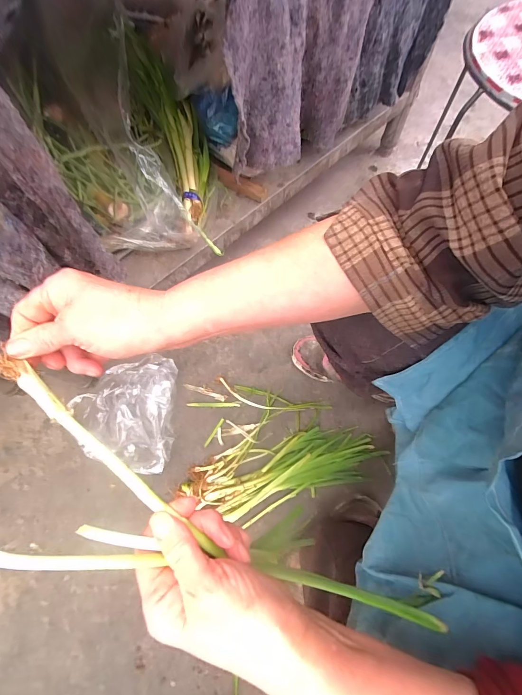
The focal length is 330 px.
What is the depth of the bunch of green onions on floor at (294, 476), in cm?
68.8
